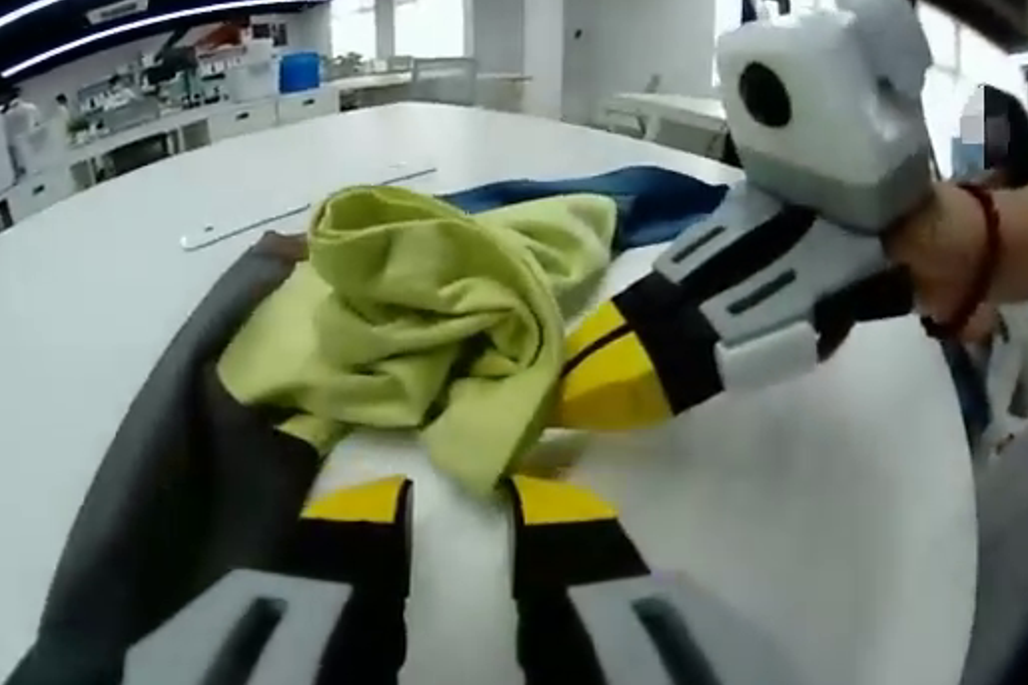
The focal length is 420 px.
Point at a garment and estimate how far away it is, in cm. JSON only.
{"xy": [420, 322], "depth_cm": 14.7}
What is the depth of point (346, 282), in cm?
14.4
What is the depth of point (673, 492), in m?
0.130
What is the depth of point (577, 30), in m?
4.308
